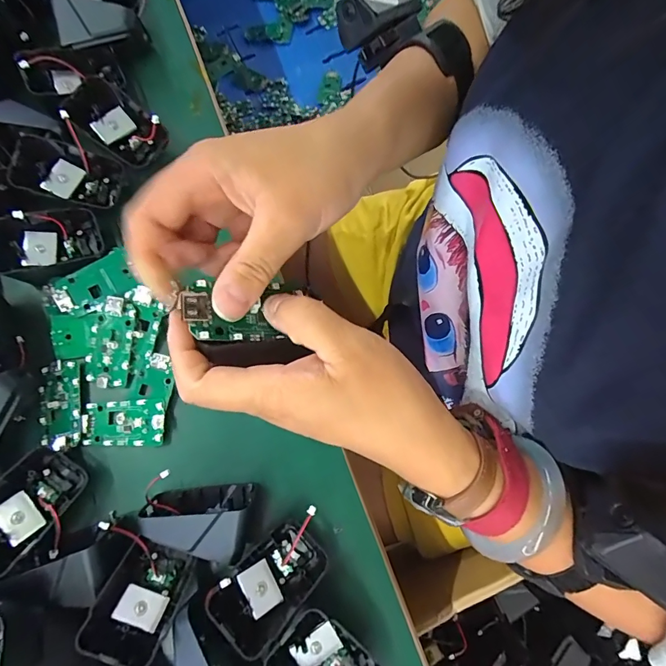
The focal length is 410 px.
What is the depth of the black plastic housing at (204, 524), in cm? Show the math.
Endpoints: (136, 522), (247, 522)
Actual size: about 7.1 cm
Size in pixels = 247 - 136 = 111 px
Distance from the camera = focal length * actual size / size in pixels = 410 * 7.1 / 111 = 26.2 cm
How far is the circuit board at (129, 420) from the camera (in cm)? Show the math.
Endpoints: (82, 423), (165, 423)
Actual size: about 5.9 cm
Size in pixels = 165 - 82 = 83 px
Distance from the camera = focal length * actual size / size in pixels = 410 * 5.9 / 83 = 29.1 cm
